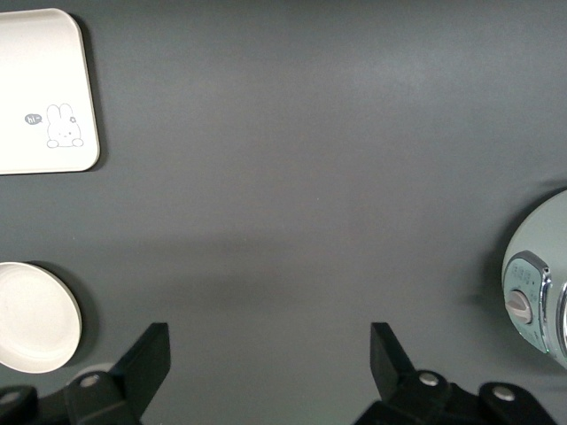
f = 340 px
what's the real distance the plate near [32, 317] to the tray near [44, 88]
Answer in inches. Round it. I'd say 15in.
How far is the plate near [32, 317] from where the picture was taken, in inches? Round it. 23in.
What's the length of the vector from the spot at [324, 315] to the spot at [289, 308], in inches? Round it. Close to 2in.
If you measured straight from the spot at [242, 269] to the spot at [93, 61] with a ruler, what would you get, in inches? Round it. Estimated: 15in.
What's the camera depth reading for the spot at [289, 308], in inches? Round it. Estimated at 21in.
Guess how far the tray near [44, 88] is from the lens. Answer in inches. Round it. 20in or so.
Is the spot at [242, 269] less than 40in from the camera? Yep.
